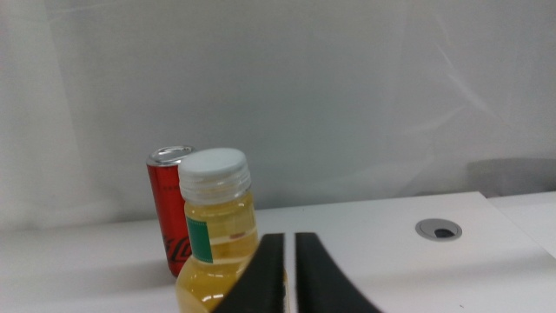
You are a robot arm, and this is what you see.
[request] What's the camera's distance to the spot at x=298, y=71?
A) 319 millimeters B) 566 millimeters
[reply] B)
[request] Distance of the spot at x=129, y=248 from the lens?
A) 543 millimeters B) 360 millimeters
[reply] A)
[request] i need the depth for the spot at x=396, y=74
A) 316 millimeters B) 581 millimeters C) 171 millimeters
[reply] B)
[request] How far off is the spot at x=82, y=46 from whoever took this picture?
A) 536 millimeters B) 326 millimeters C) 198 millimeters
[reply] A)
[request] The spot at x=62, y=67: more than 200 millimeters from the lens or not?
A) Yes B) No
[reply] A)
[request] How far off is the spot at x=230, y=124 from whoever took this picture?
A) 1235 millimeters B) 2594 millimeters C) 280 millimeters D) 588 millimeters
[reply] D)
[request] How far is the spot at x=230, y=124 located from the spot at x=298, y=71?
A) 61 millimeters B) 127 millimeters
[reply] B)
